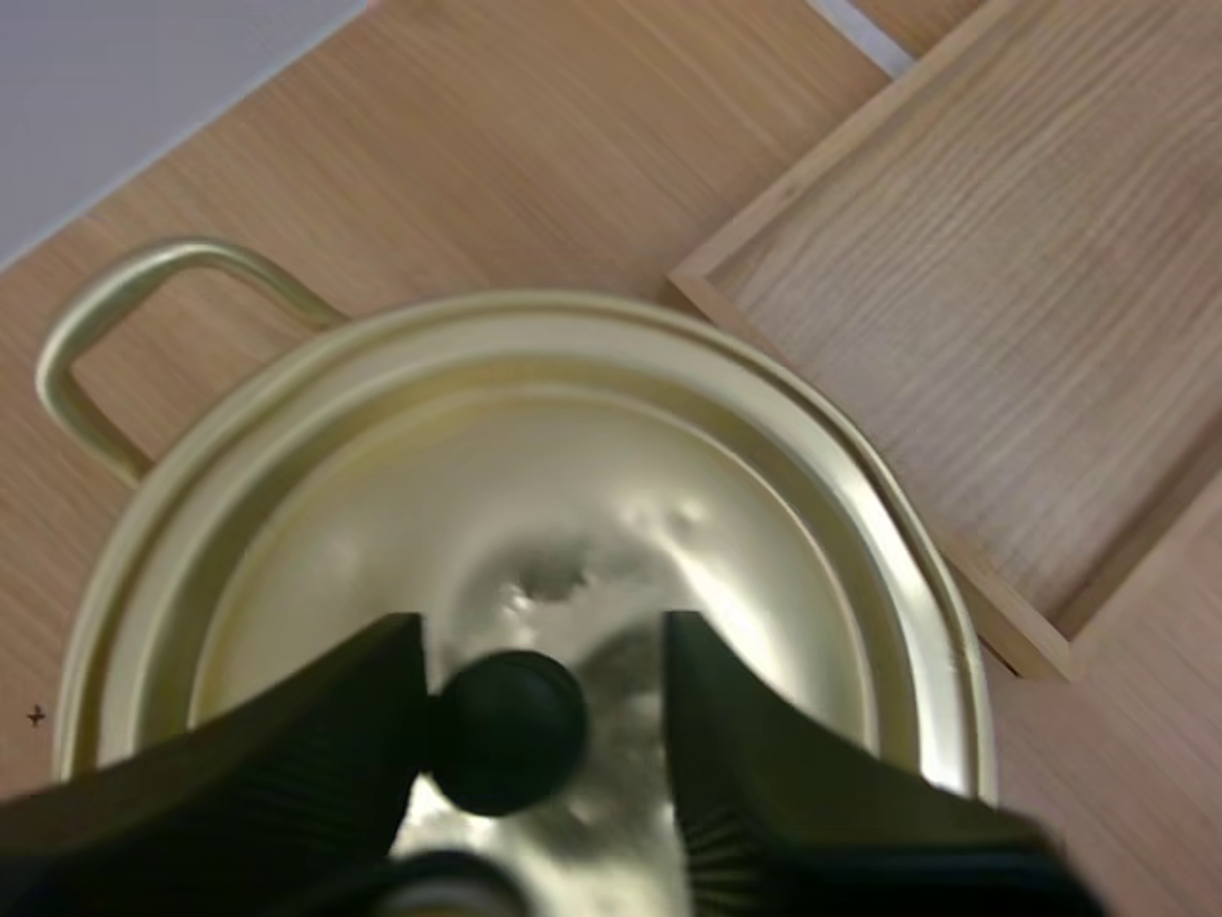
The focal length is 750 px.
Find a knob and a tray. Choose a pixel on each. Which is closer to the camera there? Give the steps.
Knob: pixel (508, 726), depth ≈ 11.9 cm
Tray: pixel (995, 268), depth ≈ 24.2 cm
Compare the depths: 11.9 < 24.2
Closer: knob
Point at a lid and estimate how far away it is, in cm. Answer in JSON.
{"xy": [573, 461], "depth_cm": 15.7}
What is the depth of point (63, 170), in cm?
23.8
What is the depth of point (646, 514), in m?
0.16
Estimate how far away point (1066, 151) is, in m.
0.25
